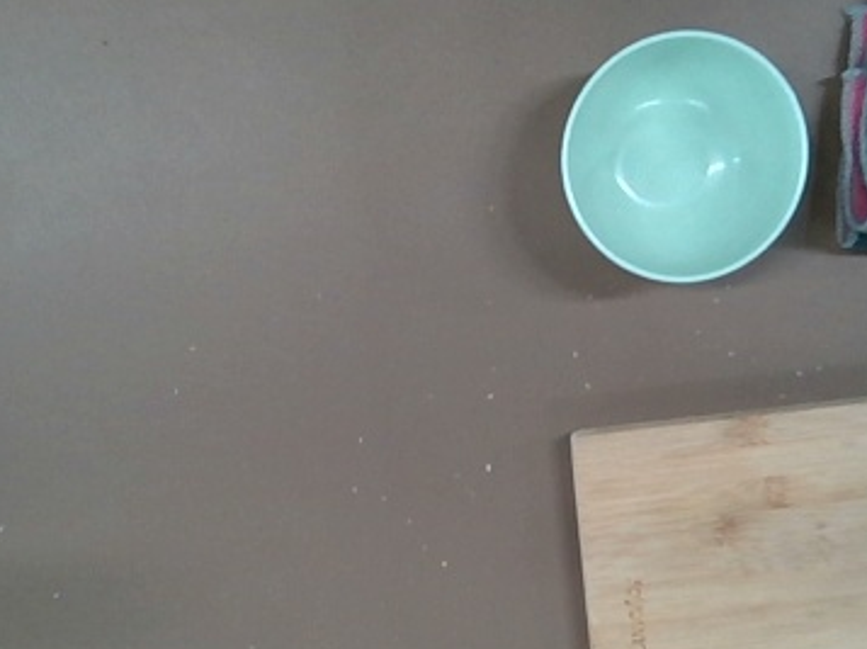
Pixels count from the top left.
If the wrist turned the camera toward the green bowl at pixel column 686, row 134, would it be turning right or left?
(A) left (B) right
B
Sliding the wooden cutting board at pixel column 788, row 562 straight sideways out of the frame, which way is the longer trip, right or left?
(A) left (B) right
A
